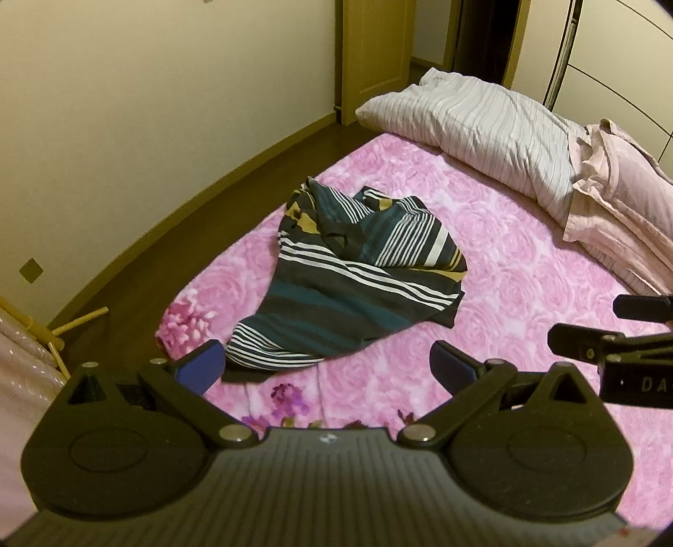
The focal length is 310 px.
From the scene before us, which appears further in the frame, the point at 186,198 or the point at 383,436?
the point at 186,198

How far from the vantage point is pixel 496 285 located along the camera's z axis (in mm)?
572

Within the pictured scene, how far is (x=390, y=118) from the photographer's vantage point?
78.4 cm

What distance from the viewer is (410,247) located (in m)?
0.55

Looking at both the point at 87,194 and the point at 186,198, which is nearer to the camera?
the point at 87,194

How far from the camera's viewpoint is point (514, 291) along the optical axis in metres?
0.56

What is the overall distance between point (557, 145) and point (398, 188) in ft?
2.03

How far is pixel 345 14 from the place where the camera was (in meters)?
1.44

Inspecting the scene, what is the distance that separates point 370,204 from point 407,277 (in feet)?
0.62

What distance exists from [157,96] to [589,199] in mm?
1611

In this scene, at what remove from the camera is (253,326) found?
1.563ft

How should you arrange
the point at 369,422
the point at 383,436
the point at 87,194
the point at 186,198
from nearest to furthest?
the point at 383,436, the point at 369,422, the point at 87,194, the point at 186,198

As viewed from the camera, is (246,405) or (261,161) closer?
(246,405)

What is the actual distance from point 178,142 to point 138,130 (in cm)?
24.2

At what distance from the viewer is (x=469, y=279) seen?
57.9 centimetres

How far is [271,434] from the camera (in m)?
0.06

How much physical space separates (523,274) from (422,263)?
262 millimetres

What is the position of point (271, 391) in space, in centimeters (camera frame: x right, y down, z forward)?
(-9.0, 17.1, 46.7)

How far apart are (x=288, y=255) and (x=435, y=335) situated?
0.939 ft

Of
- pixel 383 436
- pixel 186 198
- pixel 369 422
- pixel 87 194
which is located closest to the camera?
pixel 383 436

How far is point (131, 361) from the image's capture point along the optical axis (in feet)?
3.80

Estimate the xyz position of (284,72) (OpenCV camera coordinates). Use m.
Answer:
(-0.258, -1.216, 1.511)

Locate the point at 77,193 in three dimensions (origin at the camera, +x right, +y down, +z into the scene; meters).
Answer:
(-1.079, -0.381, 0.986)
